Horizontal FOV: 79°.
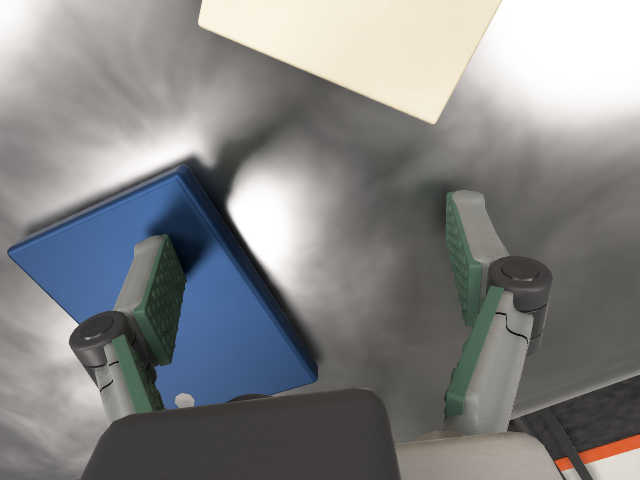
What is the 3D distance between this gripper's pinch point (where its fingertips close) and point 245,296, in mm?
42

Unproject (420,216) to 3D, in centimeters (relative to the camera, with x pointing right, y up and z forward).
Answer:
(4.3, 1.0, 16.8)

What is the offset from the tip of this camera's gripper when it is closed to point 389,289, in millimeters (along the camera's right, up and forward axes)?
(38, -22, 31)

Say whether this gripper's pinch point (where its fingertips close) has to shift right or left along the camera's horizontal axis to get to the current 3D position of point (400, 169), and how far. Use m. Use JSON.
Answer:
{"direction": "right", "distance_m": 0.037}

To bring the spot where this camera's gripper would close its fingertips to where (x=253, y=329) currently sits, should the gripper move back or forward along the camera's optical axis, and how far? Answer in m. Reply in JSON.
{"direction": "forward", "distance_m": 0.029}

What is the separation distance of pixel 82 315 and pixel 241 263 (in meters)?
0.082

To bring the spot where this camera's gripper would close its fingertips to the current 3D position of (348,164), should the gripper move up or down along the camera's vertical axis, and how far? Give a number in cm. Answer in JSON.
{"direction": "up", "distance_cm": 3.2}

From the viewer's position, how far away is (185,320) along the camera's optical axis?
18.4 centimetres

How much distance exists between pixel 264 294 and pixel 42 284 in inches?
3.87

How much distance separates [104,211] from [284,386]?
0.124 meters

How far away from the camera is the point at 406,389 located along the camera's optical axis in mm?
227

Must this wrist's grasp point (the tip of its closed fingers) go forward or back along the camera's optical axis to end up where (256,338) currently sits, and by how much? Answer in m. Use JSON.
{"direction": "forward", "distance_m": 0.032}

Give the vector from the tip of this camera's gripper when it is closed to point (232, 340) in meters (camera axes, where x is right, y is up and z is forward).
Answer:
(-0.039, -0.047, 0.033)

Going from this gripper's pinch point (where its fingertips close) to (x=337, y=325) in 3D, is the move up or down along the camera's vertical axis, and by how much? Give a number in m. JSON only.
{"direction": "down", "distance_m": 0.042}

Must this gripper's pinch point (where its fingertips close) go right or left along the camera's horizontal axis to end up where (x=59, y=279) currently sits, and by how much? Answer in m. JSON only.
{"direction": "left", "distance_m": 0.111}

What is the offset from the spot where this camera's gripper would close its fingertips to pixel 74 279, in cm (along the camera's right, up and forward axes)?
(-10.4, -1.6, 1.4)

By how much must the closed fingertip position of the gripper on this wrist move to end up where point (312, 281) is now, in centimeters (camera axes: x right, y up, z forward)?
(0.1, -1.8, 2.8)

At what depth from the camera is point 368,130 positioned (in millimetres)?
149

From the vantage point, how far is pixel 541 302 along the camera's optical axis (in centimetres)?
10.1

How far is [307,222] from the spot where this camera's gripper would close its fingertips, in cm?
1.5
